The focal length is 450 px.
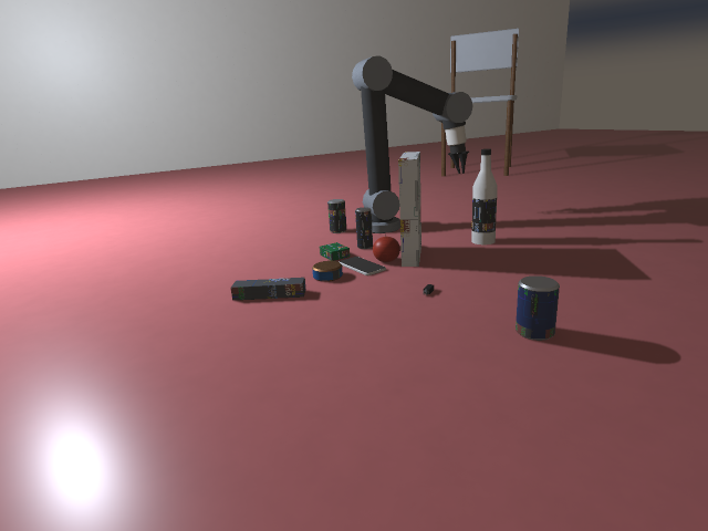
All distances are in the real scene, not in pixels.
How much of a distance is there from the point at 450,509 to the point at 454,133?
143.2cm

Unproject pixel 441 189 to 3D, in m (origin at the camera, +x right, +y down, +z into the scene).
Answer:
(0.478, -0.411, 2.442)

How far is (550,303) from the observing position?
0.848 meters

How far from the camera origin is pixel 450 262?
52.41 inches

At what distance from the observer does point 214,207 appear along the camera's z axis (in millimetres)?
2378

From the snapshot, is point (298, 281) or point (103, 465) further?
point (298, 281)

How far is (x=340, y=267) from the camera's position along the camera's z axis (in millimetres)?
1259

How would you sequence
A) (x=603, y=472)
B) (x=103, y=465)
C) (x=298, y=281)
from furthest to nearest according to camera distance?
(x=298, y=281) > (x=103, y=465) > (x=603, y=472)

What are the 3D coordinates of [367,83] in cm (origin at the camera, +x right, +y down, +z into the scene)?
(4.6, -61.1, 150.9)

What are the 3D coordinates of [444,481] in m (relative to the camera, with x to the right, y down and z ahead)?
(0.113, 0.272, 0.566)

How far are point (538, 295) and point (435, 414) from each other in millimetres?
319

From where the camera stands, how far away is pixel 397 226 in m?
1.702

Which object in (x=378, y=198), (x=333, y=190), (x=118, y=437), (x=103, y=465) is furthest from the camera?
(x=333, y=190)

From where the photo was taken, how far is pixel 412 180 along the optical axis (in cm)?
123.6

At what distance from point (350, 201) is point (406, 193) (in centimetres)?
105.7

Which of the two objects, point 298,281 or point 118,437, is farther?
point 298,281

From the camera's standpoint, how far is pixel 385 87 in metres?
1.561

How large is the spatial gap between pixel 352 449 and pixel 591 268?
909mm

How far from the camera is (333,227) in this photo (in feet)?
5.630

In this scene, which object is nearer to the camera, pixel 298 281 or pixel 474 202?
pixel 298 281

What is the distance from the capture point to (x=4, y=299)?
1.279 metres

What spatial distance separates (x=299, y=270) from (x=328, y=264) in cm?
12.0

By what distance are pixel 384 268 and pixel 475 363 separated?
1.736 ft
